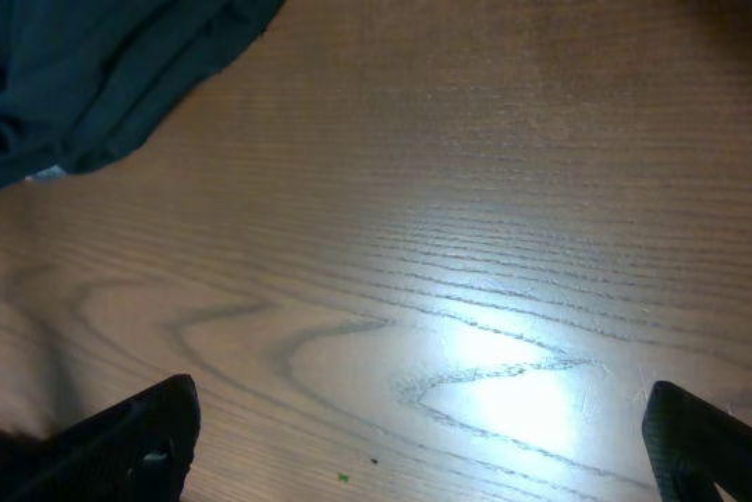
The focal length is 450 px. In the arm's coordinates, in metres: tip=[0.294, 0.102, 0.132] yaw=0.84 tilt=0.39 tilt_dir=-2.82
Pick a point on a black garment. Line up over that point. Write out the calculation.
Black garment: at (94, 63)
Where the gripper would land: (521, 254)
Offset right in the image ≈ -0.273 m
Offset up in the image ≈ 0.103 m
Image right, in the arm's axes = (cos(yaw), sin(yaw)) = (cos(0.84), sin(0.84)) = (0.667, 0.745)
Image up, in the arm's axes = (-sin(yaw), cos(yaw)) = (-0.745, 0.667)
Move = offset right × image right + offset up × image up = -0.273 × (0.667, 0.745) + 0.103 × (-0.745, 0.667) = (-0.259, -0.135) m
New position = tip + move = (0.294, 0.102) + (-0.259, -0.135) = (0.035, -0.033) m
Distance to move = √((-0.259)² + (-0.135)²) = 0.292 m
Lined up before the move (within 0.02 m)? 0.292 ≥ 0.02, so no
